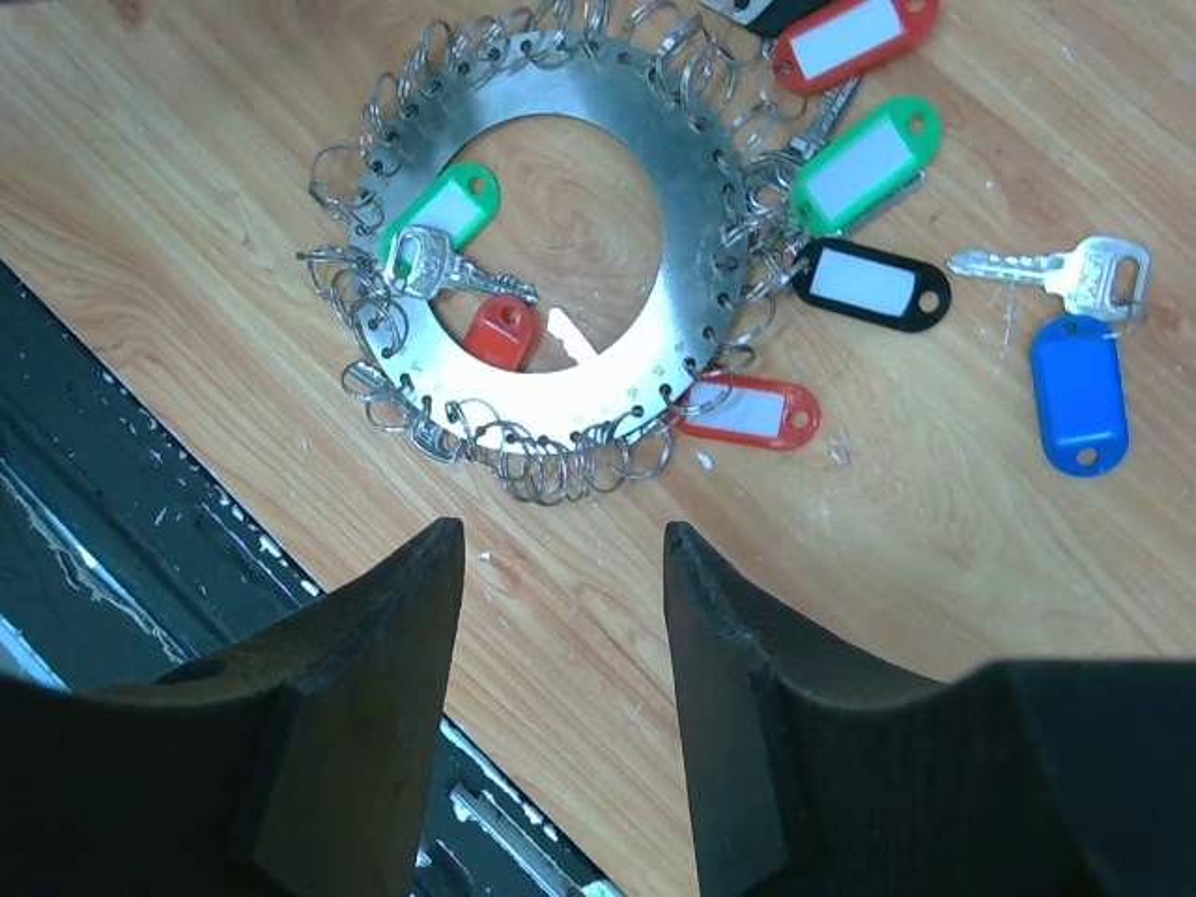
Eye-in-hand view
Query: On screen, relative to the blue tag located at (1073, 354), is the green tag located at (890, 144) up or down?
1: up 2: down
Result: 1
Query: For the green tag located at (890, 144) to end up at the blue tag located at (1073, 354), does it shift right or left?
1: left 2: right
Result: 2
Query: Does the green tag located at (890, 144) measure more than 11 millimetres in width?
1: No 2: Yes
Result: 2
